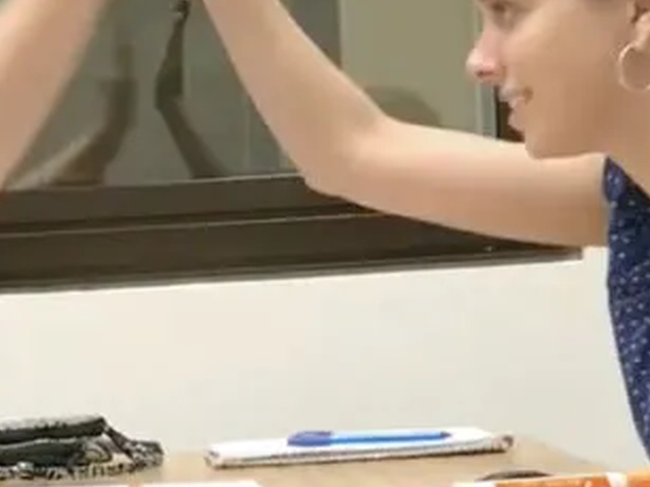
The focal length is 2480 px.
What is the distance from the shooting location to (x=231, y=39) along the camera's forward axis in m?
2.09

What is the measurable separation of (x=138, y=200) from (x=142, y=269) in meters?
0.08

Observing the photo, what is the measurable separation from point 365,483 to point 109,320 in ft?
3.62

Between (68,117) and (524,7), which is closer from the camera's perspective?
(524,7)

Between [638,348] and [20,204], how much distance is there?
42.0 inches

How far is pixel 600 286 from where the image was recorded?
109 inches

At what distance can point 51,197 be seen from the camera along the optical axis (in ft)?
9.08

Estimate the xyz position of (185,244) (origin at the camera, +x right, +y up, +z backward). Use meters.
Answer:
(-0.15, 0.00, -2.78)

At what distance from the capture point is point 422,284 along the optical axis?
2735 millimetres

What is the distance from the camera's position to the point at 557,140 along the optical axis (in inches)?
71.5

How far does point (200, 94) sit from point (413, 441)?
948mm

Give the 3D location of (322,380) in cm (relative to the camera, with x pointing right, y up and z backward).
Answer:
(0, -15, -272)

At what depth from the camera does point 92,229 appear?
9.09 feet

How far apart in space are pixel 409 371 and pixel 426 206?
66cm

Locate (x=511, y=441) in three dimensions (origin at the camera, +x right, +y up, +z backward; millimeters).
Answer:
(143, -156, -2015)

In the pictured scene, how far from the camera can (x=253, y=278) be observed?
2765 millimetres

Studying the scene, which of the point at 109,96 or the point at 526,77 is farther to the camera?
the point at 109,96

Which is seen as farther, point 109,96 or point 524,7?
point 109,96

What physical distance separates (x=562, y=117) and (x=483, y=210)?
0.29 meters

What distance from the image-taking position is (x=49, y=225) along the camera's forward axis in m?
2.77

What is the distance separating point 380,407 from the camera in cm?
273
